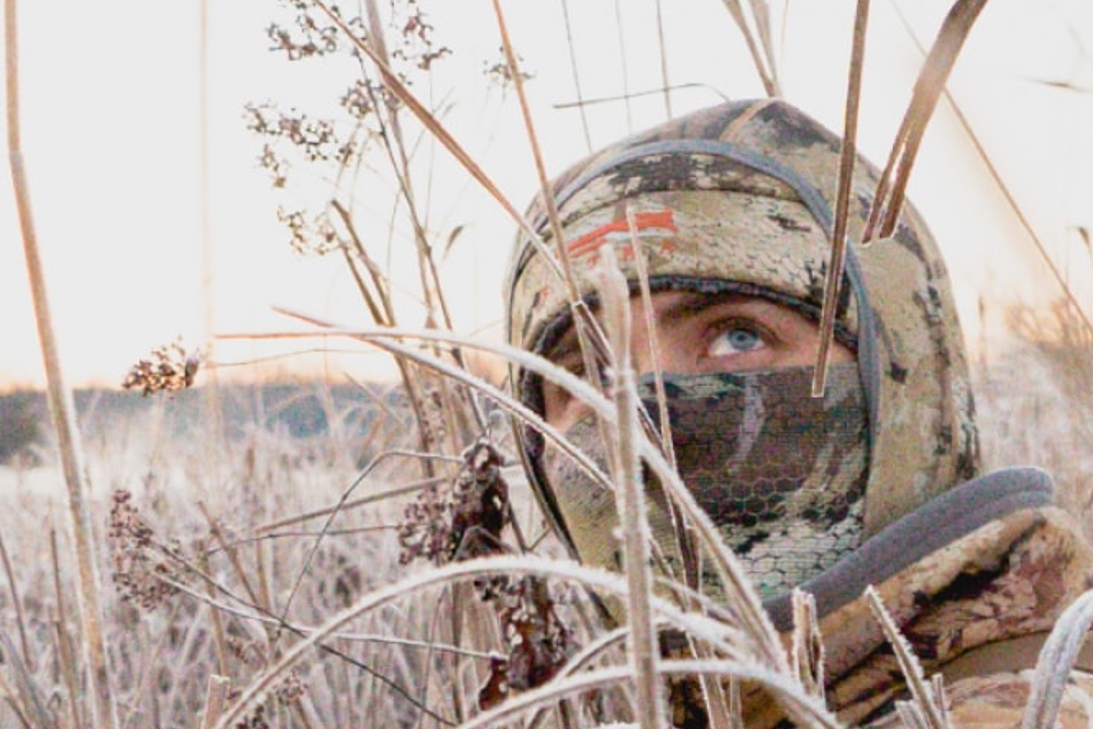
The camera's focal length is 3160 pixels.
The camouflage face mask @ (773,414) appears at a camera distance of 2.0 metres.
